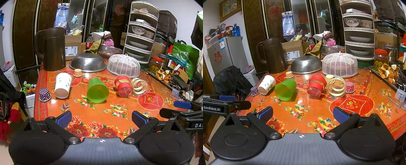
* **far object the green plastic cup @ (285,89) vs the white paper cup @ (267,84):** the white paper cup
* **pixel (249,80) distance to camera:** 1184 millimetres
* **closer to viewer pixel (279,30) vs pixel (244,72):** pixel (279,30)
